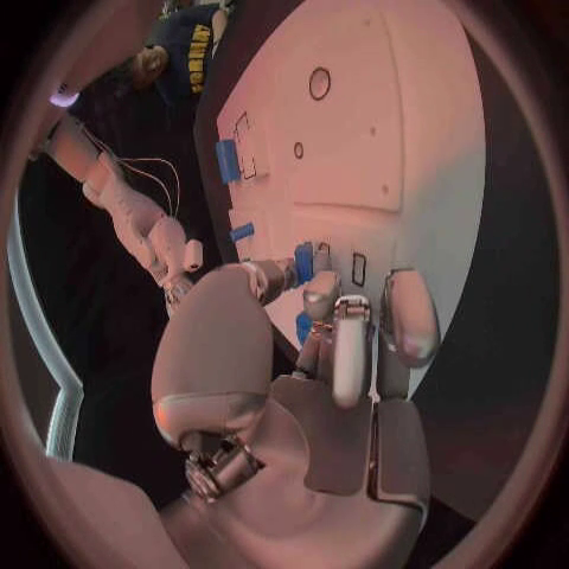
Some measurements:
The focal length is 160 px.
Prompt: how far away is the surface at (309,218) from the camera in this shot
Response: 15.7 cm

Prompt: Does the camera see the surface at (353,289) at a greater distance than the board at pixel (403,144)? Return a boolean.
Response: true

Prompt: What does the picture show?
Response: A robot hand reaches over a pale board with outlined shapes and blue pieces, with another robot arm and a person in a dark shirt with yellow lettering in the background.

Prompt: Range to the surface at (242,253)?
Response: 34.7 cm

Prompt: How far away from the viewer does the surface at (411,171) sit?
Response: 7.1 cm

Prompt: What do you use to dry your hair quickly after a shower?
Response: A hair dryer

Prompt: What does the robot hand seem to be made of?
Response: It seems to be made of hard plastic and metal parts.

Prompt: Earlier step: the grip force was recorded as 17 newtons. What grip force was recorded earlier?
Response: 17 newtons

